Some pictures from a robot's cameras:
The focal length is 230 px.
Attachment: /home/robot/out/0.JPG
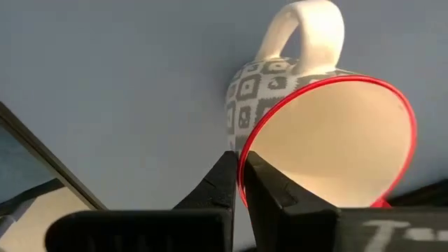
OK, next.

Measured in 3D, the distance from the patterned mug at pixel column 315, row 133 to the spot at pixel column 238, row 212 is 16.6 cm.
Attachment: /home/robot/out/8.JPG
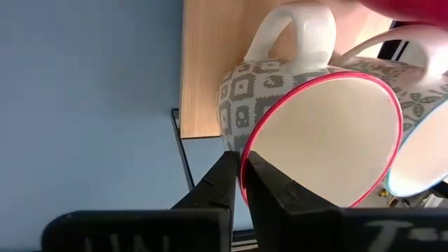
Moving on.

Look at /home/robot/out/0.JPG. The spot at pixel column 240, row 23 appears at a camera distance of 16.9 cm.
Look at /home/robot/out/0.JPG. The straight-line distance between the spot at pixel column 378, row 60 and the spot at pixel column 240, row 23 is 11.4 cm.
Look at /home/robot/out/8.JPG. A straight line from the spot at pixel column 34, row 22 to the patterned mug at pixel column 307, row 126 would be 20.0 cm long.
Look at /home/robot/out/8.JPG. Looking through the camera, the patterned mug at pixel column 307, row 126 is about 12.1 cm away.
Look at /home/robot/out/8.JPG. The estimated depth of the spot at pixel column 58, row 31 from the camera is 16.9 cm.
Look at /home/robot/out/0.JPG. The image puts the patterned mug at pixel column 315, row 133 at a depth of 12.1 cm.
